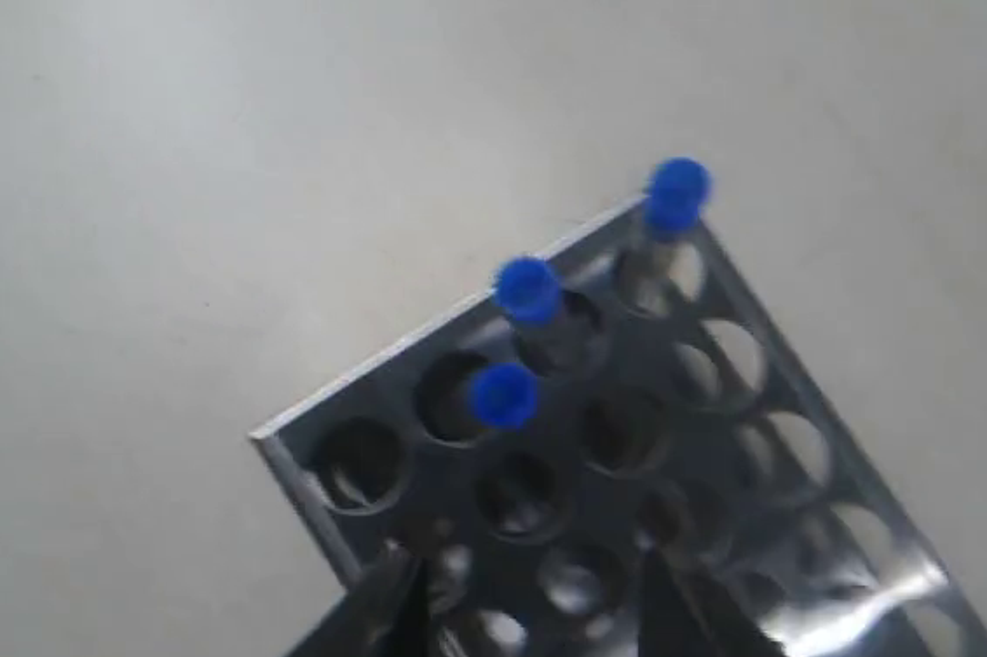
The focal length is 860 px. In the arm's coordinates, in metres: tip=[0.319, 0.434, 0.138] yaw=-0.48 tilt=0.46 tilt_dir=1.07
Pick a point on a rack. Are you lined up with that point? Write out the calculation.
Rack: at (297, 457)
Where the gripper would land: (529, 560)
Gap right in the image ≈ -0.050 m
Gap up in the image ≈ 0.022 m
Image right, in the arm's axes = (cos(yaw), sin(yaw)) = (cos(-0.48), sin(-0.48)) = (0.887, -0.462)
Image up, in the arm's axes = (-sin(yaw), cos(yaw)) = (0.462, 0.887)
Move = gap right × image right + gap up × image up = -0.050 × (0.887, -0.462) + 0.022 × (0.462, 0.887) = (-0.034, 0.043) m
Target = tip + move = (0.319, 0.434) + (-0.034, 0.043) = (0.285, 0.477) m
Length of the move = √((-0.034)² + 0.043²) = 0.055 m
Lined up (within 0.02 m)? 0.055 ≥ 0.02, so no
